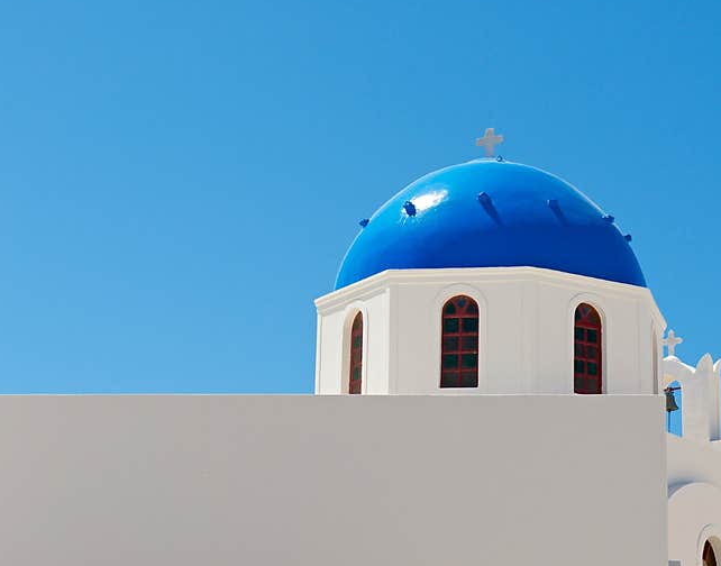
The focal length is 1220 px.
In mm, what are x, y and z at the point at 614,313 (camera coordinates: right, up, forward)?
(2772, -339, 13484)

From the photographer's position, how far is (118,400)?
1051 cm

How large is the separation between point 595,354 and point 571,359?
1.47 feet

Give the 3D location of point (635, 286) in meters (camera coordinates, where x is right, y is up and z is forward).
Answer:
(3.04, -0.05, 13.71)

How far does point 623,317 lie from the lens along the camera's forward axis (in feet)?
44.4

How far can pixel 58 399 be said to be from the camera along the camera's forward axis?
1050 cm

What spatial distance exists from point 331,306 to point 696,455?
171 inches

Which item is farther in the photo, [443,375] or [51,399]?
[443,375]

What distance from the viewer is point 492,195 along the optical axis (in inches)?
543

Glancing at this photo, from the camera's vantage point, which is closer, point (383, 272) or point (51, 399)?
point (51, 399)

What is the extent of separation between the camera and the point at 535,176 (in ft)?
46.6

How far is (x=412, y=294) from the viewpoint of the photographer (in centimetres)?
1319

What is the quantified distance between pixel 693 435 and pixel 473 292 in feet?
16.6

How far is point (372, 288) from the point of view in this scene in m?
13.5

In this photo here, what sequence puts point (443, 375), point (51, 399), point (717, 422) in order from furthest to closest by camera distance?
point (717, 422) → point (443, 375) → point (51, 399)

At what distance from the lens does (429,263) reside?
526 inches

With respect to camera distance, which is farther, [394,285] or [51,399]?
[394,285]

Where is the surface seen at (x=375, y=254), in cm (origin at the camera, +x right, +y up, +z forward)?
(17, 32, 1393)

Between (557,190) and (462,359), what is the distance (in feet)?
8.12

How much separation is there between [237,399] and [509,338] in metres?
3.55

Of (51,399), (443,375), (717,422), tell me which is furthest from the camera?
(717,422)

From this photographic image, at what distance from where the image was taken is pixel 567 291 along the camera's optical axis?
13.2m

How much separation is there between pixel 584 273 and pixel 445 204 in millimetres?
1708
